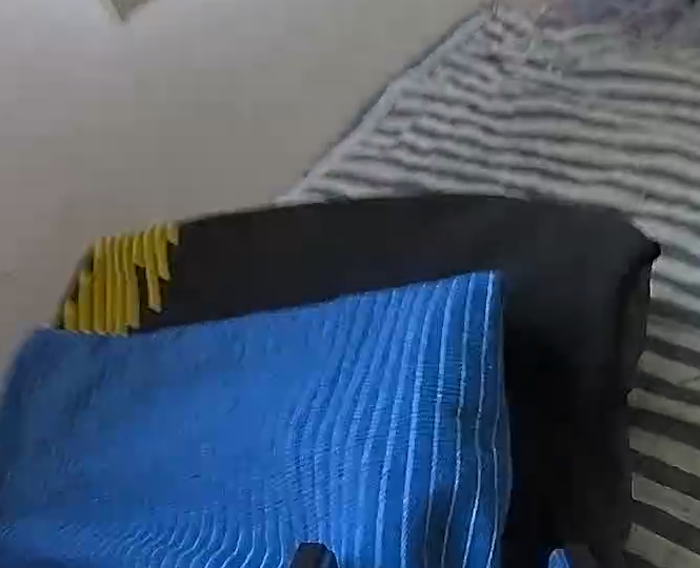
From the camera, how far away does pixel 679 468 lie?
21.7 centimetres

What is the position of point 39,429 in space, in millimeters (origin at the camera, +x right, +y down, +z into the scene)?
(-114, 47, 209)

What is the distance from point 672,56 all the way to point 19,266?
1.606 ft

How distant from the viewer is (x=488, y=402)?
13.2 cm

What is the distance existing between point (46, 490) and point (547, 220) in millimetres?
178

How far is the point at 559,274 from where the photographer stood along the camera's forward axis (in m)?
0.164

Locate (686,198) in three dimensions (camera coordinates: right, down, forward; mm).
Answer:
(186, -55, 325)

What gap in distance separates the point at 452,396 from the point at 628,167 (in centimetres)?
28.8

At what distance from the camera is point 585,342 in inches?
5.98

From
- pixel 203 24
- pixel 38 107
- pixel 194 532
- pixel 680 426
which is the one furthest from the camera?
pixel 203 24

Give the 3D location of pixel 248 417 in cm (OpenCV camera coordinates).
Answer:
(-2.6, 3.4, 16.1)

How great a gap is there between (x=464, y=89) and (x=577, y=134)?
115mm

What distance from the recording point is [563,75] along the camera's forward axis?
46.3cm

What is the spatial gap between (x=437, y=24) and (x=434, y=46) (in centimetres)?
2.1

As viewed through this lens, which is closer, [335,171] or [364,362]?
[364,362]

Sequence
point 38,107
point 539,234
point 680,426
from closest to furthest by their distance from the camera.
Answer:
point 539,234
point 680,426
point 38,107

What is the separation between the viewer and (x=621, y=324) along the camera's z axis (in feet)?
0.502

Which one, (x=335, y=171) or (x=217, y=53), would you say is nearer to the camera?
(x=217, y=53)

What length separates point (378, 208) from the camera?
217 mm

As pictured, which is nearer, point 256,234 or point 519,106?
point 256,234

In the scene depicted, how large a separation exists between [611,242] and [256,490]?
0.113 m

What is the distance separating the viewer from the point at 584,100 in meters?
0.429

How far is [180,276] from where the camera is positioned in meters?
0.245
